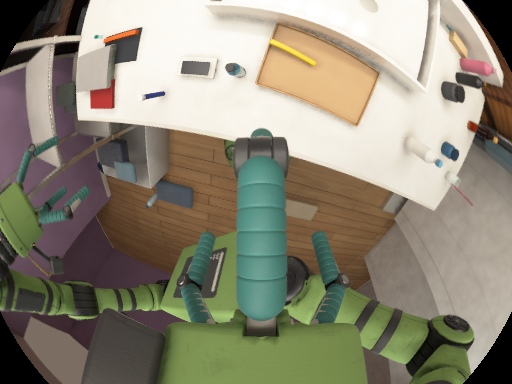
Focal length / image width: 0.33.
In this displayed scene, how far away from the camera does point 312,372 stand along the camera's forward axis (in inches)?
0.84

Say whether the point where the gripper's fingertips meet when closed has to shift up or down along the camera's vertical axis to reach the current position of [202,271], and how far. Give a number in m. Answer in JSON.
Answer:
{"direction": "down", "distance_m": 0.044}

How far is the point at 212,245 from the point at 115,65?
0.802 m

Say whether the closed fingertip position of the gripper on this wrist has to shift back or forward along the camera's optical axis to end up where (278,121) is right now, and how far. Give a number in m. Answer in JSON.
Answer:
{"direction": "forward", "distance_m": 0.377}

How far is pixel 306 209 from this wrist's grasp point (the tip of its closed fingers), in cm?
175.0

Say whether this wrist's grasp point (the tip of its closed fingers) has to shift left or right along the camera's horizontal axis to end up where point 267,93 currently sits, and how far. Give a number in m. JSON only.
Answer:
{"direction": "right", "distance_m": 0.030}

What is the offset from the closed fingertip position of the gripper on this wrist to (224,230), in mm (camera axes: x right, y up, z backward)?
(-418, -488, -2031)

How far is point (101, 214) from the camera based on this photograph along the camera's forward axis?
2400 millimetres

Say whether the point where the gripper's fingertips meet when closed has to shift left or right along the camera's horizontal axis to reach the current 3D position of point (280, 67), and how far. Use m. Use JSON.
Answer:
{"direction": "right", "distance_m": 0.066}

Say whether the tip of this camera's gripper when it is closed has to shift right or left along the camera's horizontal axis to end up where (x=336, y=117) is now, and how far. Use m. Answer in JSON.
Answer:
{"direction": "right", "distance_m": 0.257}

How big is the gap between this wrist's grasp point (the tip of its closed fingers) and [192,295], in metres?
0.081

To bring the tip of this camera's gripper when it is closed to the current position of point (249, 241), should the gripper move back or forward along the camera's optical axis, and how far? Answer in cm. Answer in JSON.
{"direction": "back", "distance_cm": 9.2}

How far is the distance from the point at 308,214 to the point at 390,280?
5.299ft

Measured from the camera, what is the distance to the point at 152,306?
13.57 inches

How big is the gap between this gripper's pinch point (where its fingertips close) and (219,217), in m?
1.976

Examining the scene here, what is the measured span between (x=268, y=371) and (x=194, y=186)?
1.905 metres

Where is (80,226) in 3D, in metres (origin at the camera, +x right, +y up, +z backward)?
(-2.381, -0.468, -1.388)

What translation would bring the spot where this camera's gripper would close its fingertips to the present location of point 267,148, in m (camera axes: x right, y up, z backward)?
(-0.002, 0.028, 0.085)

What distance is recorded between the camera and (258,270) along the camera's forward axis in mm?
37

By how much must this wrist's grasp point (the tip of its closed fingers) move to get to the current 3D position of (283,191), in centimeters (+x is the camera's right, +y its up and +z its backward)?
(0.2, 1.6, 8.6)
